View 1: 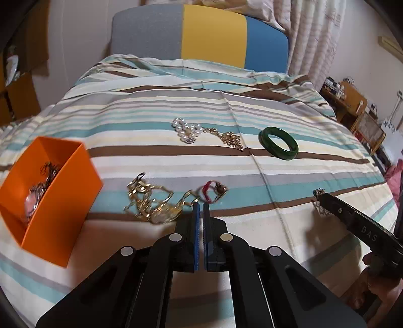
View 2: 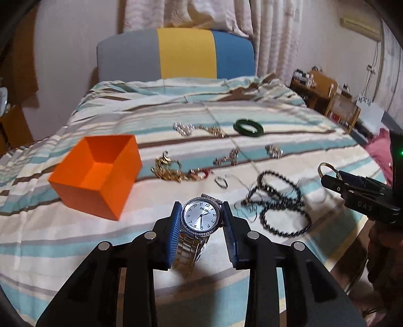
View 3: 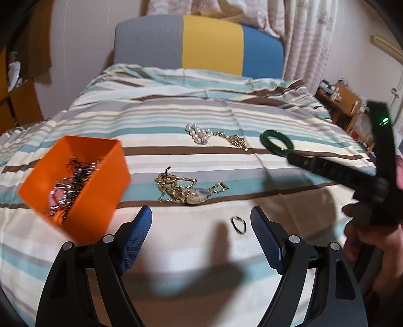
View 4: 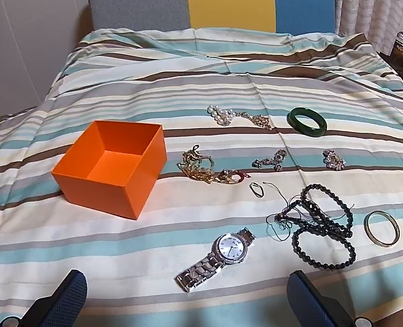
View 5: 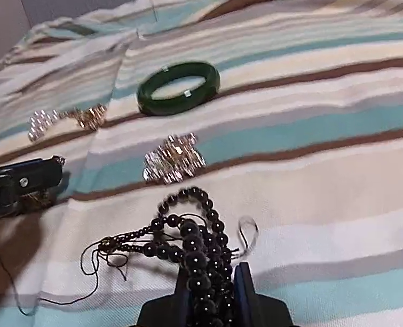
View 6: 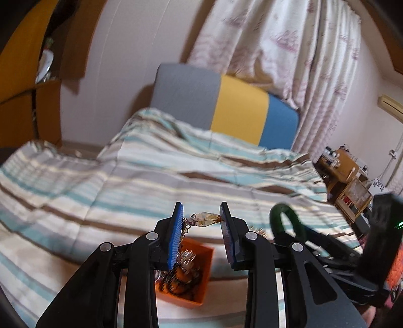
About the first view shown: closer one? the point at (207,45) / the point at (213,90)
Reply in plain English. The point at (213,90), by the look of it.
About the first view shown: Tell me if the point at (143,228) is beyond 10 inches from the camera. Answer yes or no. No.
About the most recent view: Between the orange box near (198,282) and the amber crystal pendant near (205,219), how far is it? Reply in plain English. That's roughly 6.3 inches.
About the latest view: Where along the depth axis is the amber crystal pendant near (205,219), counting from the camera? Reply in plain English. It's roughly 4.9 inches from the lens.
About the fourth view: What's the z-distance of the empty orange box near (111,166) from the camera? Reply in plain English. Roughly 12.5 inches from the viewpoint.
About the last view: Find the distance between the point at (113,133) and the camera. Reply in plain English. Its depth is about 45.7 inches.
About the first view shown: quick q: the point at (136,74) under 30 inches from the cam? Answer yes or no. Yes.
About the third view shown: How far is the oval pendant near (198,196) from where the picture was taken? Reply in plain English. Maybe 6.8 inches.
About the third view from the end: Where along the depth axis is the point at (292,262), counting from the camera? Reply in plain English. I'd say 8.8 inches.
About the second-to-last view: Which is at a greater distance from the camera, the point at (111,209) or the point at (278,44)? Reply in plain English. Farther: the point at (278,44)
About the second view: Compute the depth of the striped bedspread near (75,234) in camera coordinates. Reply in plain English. I'd say 5.3 inches.
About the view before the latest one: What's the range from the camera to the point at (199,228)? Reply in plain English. 5.4 inches.
